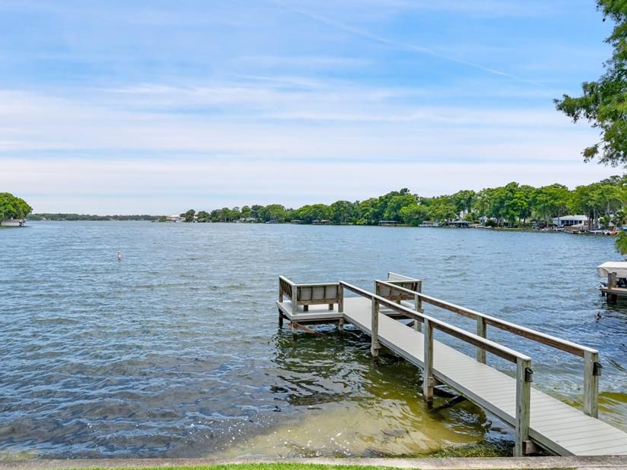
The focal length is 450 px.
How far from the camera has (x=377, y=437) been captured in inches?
309

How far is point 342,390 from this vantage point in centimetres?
1023

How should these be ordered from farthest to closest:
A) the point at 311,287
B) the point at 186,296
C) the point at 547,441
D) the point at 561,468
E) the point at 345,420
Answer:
the point at 186,296 > the point at 311,287 > the point at 345,420 > the point at 547,441 > the point at 561,468

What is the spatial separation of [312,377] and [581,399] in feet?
19.6

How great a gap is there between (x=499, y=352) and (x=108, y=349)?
1133 cm

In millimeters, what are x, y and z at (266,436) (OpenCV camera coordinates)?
(-849, 3604, 8028)

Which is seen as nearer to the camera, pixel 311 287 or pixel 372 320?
pixel 372 320

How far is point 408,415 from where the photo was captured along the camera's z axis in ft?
28.9

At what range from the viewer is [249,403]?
9.56m

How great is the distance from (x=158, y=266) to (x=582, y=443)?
37951mm

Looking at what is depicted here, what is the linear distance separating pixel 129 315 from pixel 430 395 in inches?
555

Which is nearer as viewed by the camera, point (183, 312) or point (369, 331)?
point (369, 331)

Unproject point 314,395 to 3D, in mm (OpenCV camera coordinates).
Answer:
(8, 3556, 9973)

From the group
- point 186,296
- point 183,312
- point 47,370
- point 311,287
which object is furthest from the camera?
point 186,296

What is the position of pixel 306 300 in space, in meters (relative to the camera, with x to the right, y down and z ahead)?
(-0.24, 2.17, 14.84)

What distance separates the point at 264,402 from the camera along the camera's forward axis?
9.64 m

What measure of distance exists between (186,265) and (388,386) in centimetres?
3295

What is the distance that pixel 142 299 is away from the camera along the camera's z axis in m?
23.0

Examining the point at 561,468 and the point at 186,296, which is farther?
the point at 186,296

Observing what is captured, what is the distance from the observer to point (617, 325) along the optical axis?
18612mm

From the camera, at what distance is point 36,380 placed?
10.8m

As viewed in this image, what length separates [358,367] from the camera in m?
11.8

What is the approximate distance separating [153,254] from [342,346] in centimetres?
4490
